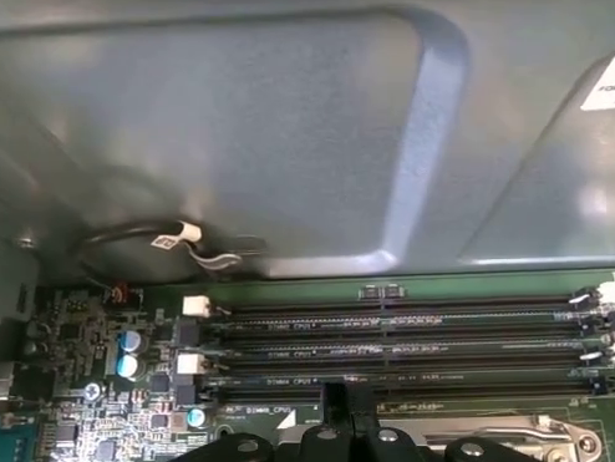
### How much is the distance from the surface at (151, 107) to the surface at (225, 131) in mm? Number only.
16

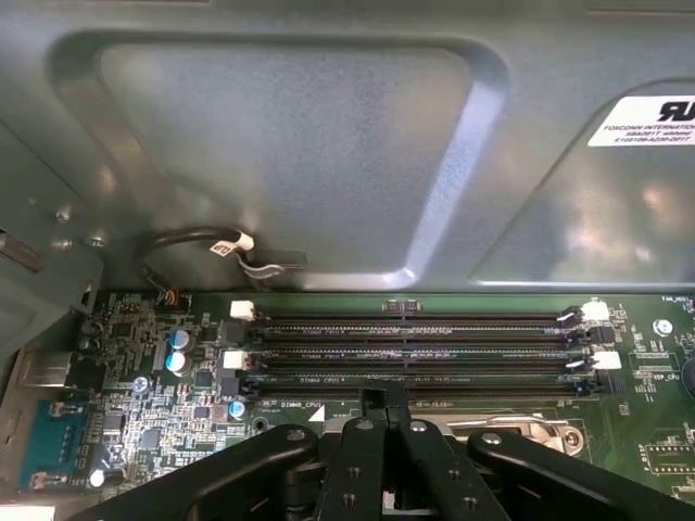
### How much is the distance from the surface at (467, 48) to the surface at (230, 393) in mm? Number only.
137

